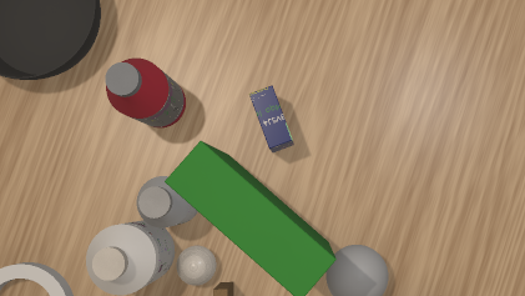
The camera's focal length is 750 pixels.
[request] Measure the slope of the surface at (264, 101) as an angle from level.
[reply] About 0 deg.
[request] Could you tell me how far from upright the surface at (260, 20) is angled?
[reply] About 90 deg.
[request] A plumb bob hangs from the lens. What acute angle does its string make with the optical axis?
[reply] About 5 deg.
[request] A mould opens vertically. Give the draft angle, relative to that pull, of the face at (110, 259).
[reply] About 90 deg.
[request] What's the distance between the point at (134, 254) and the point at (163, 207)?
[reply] About 5 centimeters.
